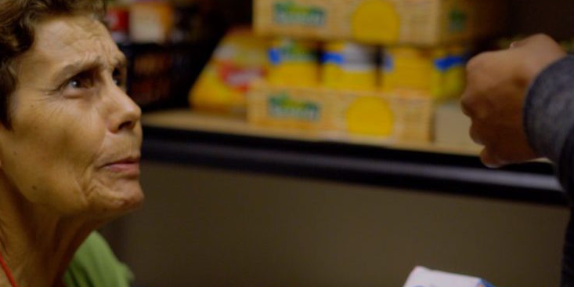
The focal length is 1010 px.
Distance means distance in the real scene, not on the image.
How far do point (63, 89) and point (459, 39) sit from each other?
2.52ft

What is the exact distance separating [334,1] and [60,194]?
664 mm

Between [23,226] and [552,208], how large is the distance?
1.10 m

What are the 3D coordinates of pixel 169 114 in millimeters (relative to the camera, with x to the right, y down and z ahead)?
(-225, -55, 1937)

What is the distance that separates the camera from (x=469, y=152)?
5.16 feet

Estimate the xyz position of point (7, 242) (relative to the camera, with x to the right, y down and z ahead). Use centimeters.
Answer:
(-35, 12, 127)

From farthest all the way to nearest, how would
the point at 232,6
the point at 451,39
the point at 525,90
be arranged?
the point at 232,6
the point at 451,39
the point at 525,90

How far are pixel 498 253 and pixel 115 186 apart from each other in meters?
1.02

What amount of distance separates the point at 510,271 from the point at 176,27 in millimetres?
820

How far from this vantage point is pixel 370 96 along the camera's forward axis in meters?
1.68

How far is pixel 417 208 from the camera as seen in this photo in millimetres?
2113

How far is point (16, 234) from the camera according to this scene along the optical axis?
1269mm

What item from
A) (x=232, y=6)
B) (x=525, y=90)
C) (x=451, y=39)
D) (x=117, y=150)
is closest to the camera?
(x=525, y=90)

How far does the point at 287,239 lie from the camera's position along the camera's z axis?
7.49ft

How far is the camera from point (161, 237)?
244 centimetres

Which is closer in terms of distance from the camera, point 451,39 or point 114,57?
point 114,57

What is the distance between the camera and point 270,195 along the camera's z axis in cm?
229

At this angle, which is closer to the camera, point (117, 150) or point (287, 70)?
point (117, 150)

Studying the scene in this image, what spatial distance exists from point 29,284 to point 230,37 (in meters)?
0.81

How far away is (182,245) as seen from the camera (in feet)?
7.91

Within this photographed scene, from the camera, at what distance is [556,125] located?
68 cm

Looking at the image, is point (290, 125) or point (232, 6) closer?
point (290, 125)

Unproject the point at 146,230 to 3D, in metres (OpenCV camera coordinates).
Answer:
(-0.34, 0.21, 2.44)
